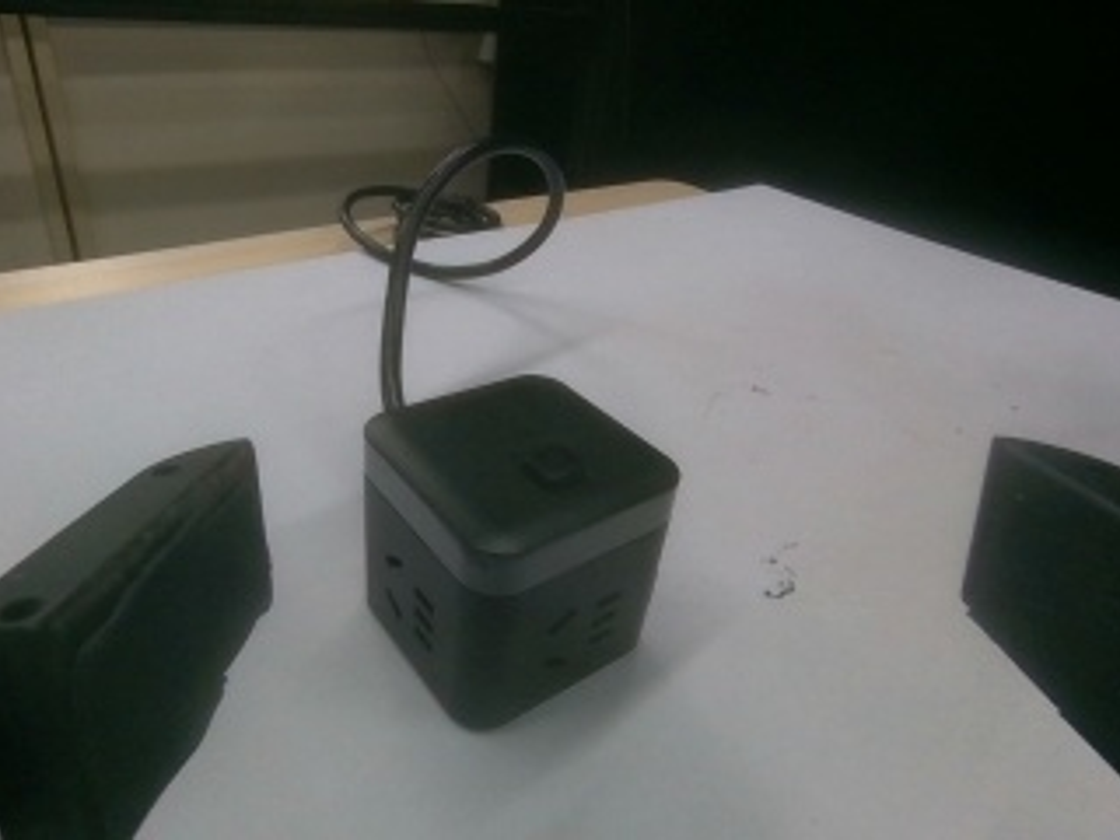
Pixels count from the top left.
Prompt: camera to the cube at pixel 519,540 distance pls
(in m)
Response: about 0.154 metres

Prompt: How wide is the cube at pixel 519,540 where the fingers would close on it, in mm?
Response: about 72 millimetres

